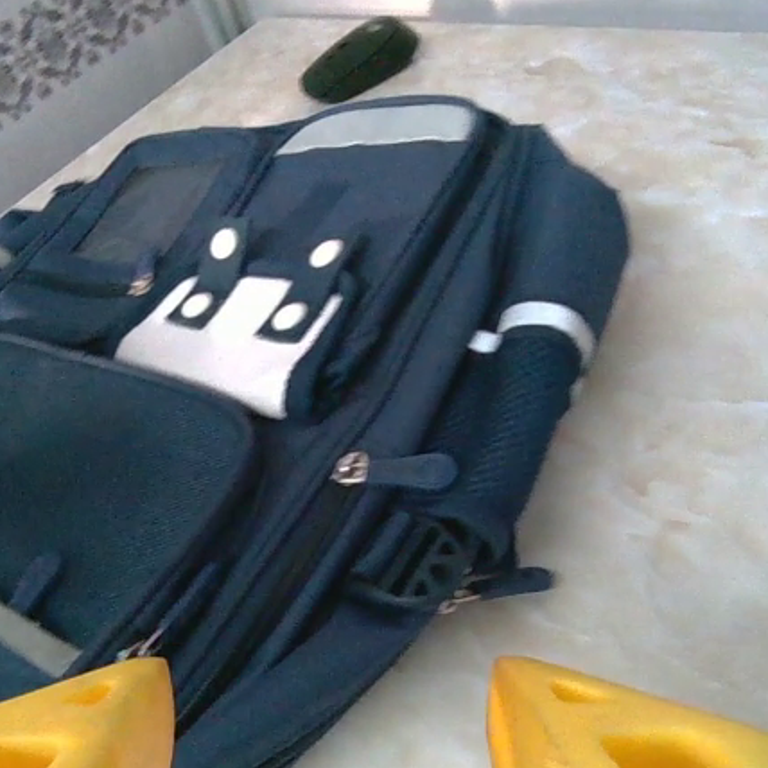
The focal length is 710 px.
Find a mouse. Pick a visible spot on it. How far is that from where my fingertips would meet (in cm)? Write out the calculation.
Where the fingertips would meet: at (331, 694), depth ~ 9.3 cm
Mouse: at (359, 56), depth ~ 52.9 cm
Ahead = object depth - fingertip depth = 52.9 - 9.3 = 43.6 cm
Right of the fingertips ~ 2.4 cm
Down from the fingertips ~ -31.5 cm
Total distance = sqrt(ahead**2 + right**2 + down**2) = sqrt(43.6**2 + 2.4**2 + (-31.5)**2) = 53.8 cm
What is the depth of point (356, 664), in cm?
20.5
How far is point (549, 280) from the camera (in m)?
0.26
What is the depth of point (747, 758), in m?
0.07
